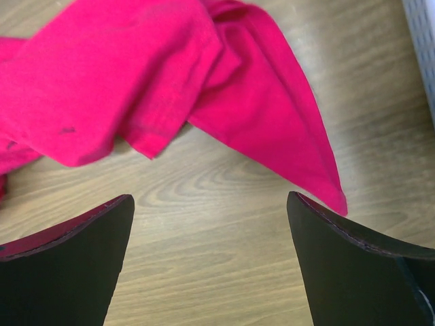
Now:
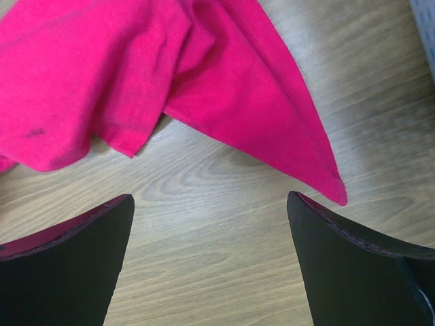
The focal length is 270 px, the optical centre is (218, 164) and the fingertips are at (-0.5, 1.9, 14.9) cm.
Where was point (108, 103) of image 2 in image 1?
[137, 109]
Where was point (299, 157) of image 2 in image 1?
[306, 169]
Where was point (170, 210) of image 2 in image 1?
[183, 211]
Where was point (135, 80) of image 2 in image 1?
[166, 91]
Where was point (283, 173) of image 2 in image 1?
[290, 182]
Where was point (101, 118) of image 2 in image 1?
[129, 121]
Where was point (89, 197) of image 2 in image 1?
[106, 193]
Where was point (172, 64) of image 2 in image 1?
[202, 79]
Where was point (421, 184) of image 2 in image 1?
[415, 202]
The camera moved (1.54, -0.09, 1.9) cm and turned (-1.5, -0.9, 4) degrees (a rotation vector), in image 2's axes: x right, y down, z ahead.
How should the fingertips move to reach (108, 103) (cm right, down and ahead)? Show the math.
Match in image 1: (137, 109)
Lens distortion: small
With the camera's turn undone = (137, 109) rotated by (1.5, 0.9, -4) degrees = (137, 108)
Parallax in x = 137 - 108 = 29 px
Pixels from centre = 137 - 218 = -81 px
Depth = (focal length * move right - pixels from centre * move ahead) / parallax = (270 * 1.54 - (-81) * 1.9) / 29 = (415.8 - (-153.9)) / 29 = 569.7 / 29 = 19.6 cm
Right of the camera = (x - centre x) * depth / focal length = (108 - 218) * 19.6 / 270 = -8.0 cm
Down from the camera = (y - centre y) * depth / focal length = (103 - 164) * 19.6 / 270 = -4.4 cm
Offset = (right, down, depth) - fingertips = (-8.0, -4.4, 19.6) - (-0.5, 1.9, 14.9) = (-7.5, -6.3, 4.7) cm
Between the fingers? no
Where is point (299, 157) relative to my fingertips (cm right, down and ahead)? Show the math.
Match in image 1: (306, 169)
Lens distortion: small
With the camera's turn undone = (306, 169) rotated by (1.5, 0.9, -4) degrees = (311, 156)
Parallax in x = 311 - 299 = 12 px
Pixels from centre = 311 - 218 = 93 px
Depth = (focal length * move right - pixels from centre * move ahead) / parallax = (270 * 1.54 - 93 * 1.9) / 12 = (415.8 - 176.7) / 12 = 239.1 / 12 = 19.9 cm
Right of the camera = (x - centre x) * depth / focal length = (299 - 218) * 19.9 / 270 = 6.0 cm
Down from the camera = (y - centre y) * depth / focal length = (157 - 164) * 19.9 / 270 = -0.5 cm
Offset = (right, down, depth) - fingertips = (6.0, -0.5, 19.9) - (-0.5, 1.9, 14.9) = (6.5, -2.4, 5.0) cm
Between the fingers? no
